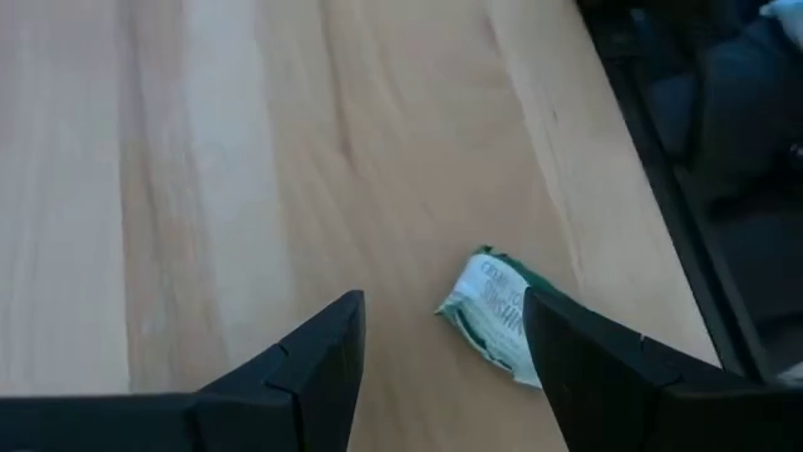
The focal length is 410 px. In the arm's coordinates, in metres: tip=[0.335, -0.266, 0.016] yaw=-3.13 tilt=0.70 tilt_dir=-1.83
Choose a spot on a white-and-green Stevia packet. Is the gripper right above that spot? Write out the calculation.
White-and-green Stevia packet: pixel (481, 308)
Spot straight below the gripper: (419, 312)
Gap right in the picture ≈ 0.019 m
Gap up in the picture ≈ 0.001 m
Picture right, in the arm's axes = (cos(yaw), sin(yaw)) = (cos(-3.13), sin(-3.13)) = (-1.000, -0.012)
Picture up, in the arm's axes = (-sin(yaw), cos(yaw)) = (0.012, -1.000)
Move = gap right × picture right + gap up × picture up = 0.019 × (-1.000, -0.012) + 0.001 × (0.012, -1.000) = (-0.019, -0.001) m
Target = tip + move = (0.335, -0.266) + (-0.019, -0.001) = (0.316, -0.267) m
Distance to move = √((-0.019)² + (-0.001)²) = 0.019 m
Lined up (within 0.02 m)? 0.019 < 0.02, so yes
